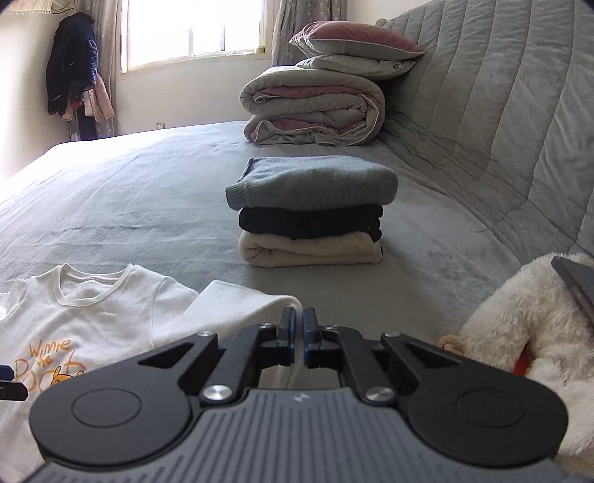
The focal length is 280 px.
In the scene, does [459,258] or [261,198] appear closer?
[261,198]

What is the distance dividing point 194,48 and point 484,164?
8.503ft

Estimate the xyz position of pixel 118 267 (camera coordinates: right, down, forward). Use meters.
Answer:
(-0.279, 0.032, 0.363)

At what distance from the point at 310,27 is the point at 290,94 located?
14.39 inches

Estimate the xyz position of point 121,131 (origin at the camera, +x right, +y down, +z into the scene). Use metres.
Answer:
(-1.739, -1.134, 2.134)

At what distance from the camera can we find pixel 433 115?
0.698 metres

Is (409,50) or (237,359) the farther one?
(409,50)

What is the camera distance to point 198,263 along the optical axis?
14.80 inches

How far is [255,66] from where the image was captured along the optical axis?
202.9 cm

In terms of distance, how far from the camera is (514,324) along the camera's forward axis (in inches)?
8.62

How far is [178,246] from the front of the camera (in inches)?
16.19

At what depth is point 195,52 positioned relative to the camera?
77.21 inches

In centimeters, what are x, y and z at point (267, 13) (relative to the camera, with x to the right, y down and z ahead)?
(-27.5, -201.9, 174.4)

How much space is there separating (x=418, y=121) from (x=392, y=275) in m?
0.667

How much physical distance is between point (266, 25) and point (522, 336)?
2627mm

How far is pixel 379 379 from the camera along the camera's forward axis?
0.206 ft

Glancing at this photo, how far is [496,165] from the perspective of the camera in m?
0.467

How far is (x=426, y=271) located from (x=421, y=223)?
0.434 ft

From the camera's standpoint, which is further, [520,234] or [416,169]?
[416,169]

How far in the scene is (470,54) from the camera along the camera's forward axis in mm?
512

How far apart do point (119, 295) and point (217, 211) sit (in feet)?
0.834

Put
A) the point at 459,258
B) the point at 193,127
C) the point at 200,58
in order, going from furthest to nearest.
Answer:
the point at 200,58 → the point at 193,127 → the point at 459,258

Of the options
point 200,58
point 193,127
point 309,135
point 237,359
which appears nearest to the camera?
point 237,359
